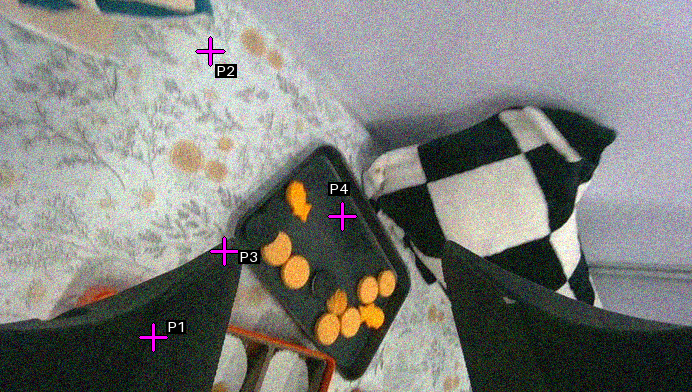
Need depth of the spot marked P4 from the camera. 24.0 in
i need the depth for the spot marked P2 18.2 in
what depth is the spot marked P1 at 3.1 in
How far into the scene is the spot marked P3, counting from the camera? 5.0 in
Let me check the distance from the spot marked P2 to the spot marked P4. 12.6 in
